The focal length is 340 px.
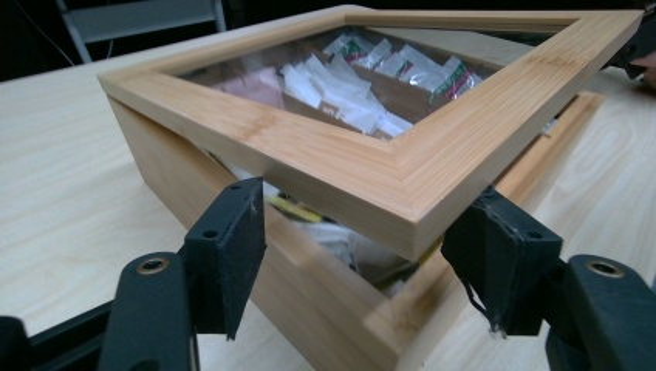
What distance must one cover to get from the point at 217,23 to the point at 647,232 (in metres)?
2.298

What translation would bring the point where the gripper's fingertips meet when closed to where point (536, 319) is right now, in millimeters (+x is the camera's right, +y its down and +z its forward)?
(34, 20, -44)

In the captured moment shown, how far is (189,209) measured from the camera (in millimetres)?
197

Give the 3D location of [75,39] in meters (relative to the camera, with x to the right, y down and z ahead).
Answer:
(-1.240, -0.718, 1.631)

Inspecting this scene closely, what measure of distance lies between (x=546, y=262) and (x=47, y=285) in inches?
9.71

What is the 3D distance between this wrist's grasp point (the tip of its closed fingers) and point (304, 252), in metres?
0.026

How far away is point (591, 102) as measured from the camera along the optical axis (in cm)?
21.6

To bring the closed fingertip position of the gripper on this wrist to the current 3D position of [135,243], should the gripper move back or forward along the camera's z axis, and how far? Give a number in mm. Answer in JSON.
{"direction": "forward", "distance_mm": 103}

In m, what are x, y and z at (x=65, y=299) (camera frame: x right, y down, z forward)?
(-0.147, 0.064, 0.187)

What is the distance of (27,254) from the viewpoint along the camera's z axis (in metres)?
0.211

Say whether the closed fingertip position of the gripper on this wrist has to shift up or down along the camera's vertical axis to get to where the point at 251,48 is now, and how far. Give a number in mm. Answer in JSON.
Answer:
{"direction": "up", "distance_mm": 117}

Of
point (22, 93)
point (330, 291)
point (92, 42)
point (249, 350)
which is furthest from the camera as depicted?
point (92, 42)

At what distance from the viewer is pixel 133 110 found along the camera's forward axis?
0.197 metres

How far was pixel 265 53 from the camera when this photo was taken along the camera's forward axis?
275mm

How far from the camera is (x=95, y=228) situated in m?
0.227

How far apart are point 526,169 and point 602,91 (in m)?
0.344

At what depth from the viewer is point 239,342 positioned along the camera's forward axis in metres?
0.169

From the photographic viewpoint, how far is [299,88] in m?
0.266

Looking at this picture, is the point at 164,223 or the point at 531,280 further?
the point at 164,223

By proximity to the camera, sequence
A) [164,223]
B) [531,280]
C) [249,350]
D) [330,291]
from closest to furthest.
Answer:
[531,280], [330,291], [249,350], [164,223]

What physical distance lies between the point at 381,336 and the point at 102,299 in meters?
0.169

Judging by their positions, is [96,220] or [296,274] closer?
[296,274]

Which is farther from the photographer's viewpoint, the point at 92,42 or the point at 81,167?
the point at 92,42

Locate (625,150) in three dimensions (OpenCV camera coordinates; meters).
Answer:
(0.270, -0.032, 0.302)

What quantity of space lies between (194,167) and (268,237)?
6.8 cm

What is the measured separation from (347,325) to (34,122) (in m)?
0.387

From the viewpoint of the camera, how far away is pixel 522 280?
0.218ft
